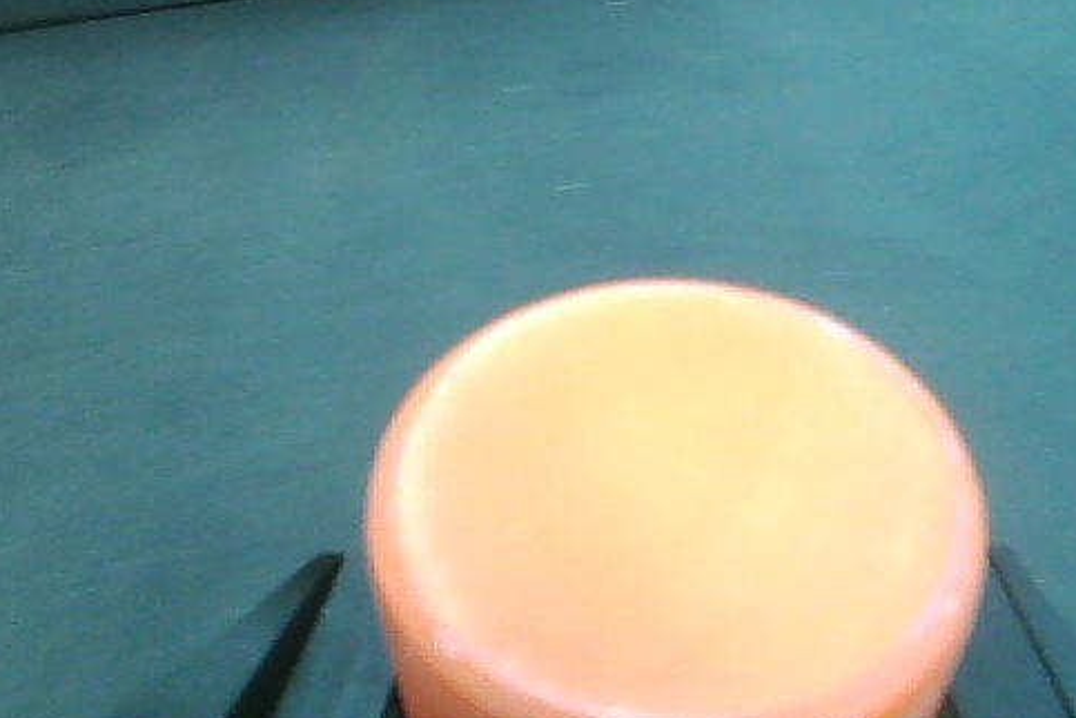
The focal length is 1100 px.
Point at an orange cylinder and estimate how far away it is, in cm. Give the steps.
Location: (678, 522)
Endpoints: (375, 586), (981, 586)
Apparent size = 981 − 375 = 606 px
Real size ≈ 4.5 cm
Depth = focal length × real size / apparent size = 1100 × 4.5 / 606 = 8.2 cm
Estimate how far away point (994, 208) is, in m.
0.639
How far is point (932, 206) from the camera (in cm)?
64.3
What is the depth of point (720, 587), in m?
0.082
